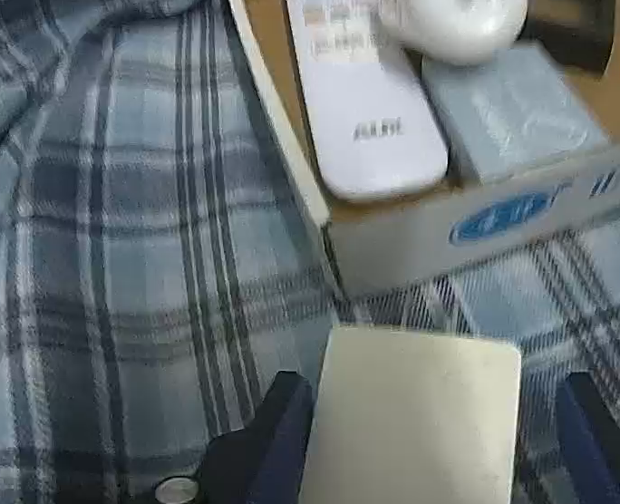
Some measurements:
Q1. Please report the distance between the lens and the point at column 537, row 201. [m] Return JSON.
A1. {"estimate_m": 0.138}

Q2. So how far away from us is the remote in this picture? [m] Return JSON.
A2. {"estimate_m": 0.183}

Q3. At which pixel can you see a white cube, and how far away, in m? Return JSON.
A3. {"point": [417, 449], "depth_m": 0.111}

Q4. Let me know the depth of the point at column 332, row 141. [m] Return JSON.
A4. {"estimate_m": 0.173}

